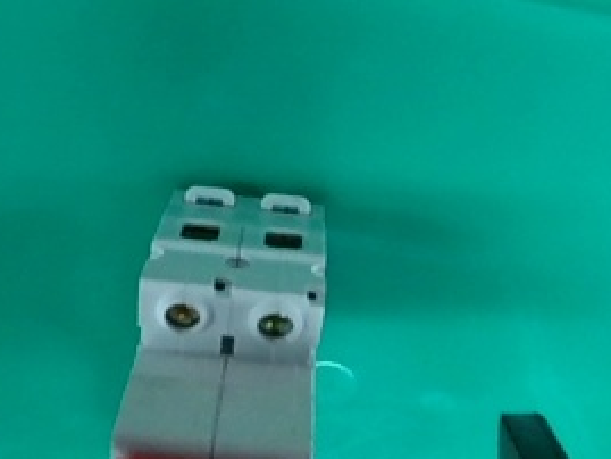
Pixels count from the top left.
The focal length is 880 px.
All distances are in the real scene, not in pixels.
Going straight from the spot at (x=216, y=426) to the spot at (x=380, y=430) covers 9.0 cm.
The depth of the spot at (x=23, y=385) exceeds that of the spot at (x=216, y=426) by 7.4 cm.
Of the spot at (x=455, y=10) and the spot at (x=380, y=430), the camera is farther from the spot at (x=380, y=430).
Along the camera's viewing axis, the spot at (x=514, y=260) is 21.6 cm out.
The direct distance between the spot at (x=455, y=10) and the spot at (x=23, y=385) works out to 14.7 cm.
